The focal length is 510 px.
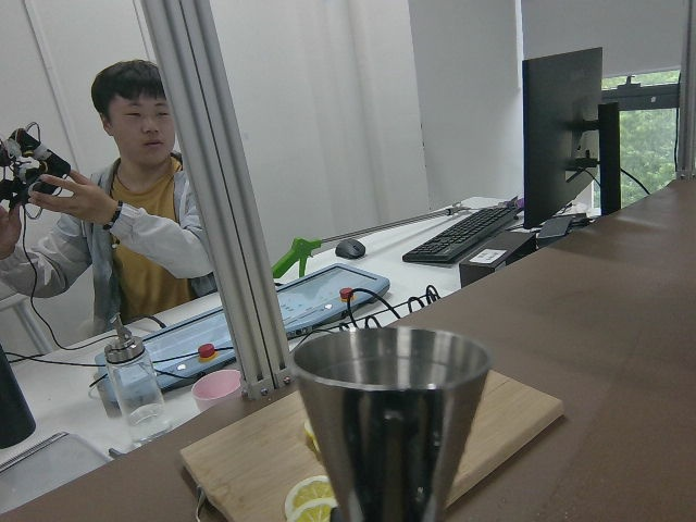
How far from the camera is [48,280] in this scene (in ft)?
4.48

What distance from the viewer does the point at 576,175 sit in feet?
3.77

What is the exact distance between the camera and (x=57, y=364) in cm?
106.9

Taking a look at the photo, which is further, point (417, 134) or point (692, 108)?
point (417, 134)

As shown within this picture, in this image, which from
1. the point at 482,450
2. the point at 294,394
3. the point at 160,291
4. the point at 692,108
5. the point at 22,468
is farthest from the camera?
the point at 160,291

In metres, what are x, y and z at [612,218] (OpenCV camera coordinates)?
(0.566, -0.098, 1.082)

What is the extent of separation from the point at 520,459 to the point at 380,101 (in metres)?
2.30

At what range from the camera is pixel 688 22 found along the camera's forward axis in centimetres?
114.6

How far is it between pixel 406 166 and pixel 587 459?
2.20 m

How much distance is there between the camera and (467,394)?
0.13 meters

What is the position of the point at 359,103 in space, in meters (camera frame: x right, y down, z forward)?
(0.056, -0.836, 2.643)

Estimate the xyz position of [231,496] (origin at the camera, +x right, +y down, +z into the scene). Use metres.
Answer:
(-0.108, 0.213, 0.463)

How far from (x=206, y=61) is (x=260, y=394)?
0.39 m

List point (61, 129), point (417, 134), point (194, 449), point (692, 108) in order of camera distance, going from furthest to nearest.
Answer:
point (417, 134), point (61, 129), point (692, 108), point (194, 449)

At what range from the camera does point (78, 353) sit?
110.3cm

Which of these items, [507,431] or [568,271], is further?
[568,271]

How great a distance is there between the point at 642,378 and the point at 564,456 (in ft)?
0.53

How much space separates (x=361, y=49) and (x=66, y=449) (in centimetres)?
229.8

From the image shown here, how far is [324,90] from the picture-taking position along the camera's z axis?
2.76 metres

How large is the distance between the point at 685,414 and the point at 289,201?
8.243 feet

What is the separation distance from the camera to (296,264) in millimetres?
1417

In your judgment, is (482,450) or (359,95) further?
(359,95)

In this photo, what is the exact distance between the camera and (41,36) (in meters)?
2.03
